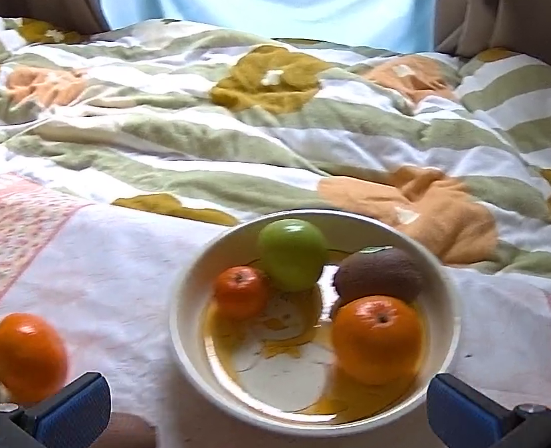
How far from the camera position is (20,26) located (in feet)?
4.52

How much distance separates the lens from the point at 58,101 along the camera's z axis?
1079 millimetres

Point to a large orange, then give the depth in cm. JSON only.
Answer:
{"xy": [377, 341], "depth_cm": 28.7}

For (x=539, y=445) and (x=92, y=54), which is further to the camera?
(x=92, y=54)

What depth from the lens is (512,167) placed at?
2.543 ft

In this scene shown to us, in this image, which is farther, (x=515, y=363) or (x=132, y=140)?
(x=132, y=140)

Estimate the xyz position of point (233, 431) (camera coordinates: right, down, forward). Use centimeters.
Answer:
(-2.6, 12.9, 29.1)

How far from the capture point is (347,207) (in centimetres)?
72.8

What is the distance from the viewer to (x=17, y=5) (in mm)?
1515

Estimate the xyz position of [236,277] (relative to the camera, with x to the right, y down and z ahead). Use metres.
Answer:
(-0.027, 0.037, 0.347)

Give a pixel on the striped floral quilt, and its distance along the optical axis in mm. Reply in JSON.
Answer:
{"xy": [324, 118], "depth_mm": 901}

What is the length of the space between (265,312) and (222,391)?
0.256ft

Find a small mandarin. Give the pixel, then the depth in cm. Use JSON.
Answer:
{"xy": [241, 291], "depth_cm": 34.1}

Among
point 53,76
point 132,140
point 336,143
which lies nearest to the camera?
point 336,143

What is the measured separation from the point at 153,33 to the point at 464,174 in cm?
99.8

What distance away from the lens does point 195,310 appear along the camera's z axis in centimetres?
35.1

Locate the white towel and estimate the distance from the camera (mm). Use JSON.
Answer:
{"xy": [125, 278], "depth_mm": 401}

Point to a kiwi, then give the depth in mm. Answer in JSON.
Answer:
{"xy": [379, 274], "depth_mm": 335}

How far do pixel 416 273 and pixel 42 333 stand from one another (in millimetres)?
258

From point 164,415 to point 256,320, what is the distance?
0.319ft

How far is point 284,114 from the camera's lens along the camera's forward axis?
94.2 centimetres

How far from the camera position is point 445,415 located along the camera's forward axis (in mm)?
116

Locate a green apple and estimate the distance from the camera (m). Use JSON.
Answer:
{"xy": [292, 254], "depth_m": 0.353}
